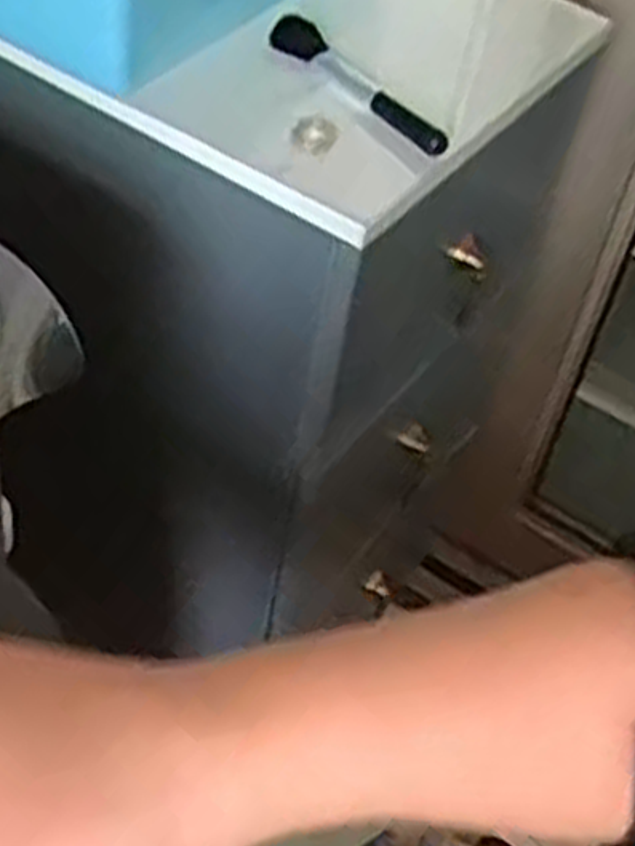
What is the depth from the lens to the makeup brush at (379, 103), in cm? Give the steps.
Opposite edges: (274, 22), (449, 145)
Real size across the line of sight ≈ 10.7 cm
Size in pixels = √((449 − 274)² + (145 − 22)²) = 214 px
Focal length ≈ 1270 px
Distance = focal length × real size / size in pixels = 1270 × 10.7 / 214 = 63.5 cm
